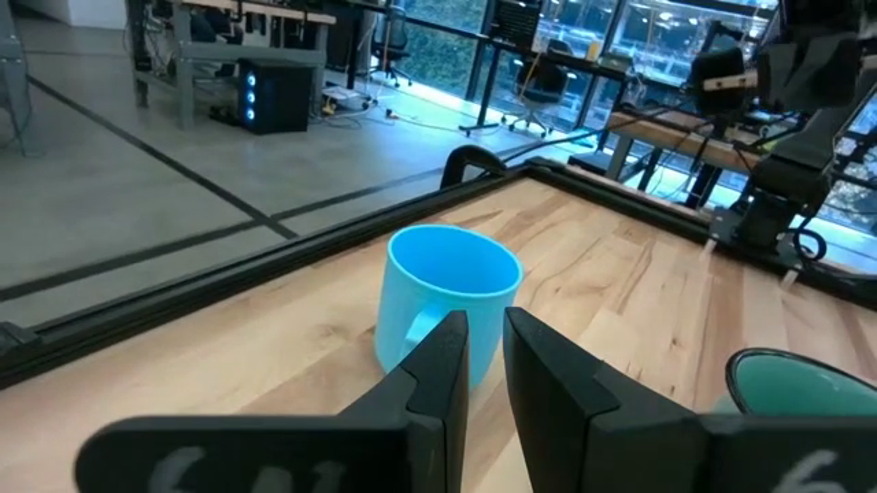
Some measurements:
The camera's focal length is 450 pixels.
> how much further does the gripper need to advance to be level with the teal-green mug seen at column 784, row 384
approximately 4.3 inches
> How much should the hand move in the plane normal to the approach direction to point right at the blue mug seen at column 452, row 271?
left by 0.1 inches and down by 2.8 inches
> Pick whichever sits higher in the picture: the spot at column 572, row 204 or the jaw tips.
the spot at column 572, row 204
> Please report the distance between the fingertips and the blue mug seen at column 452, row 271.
approximately 8.5 inches
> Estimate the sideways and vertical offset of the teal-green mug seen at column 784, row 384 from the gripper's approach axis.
right by 7.1 inches and down by 3.9 inches
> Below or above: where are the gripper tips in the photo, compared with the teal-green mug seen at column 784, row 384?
above
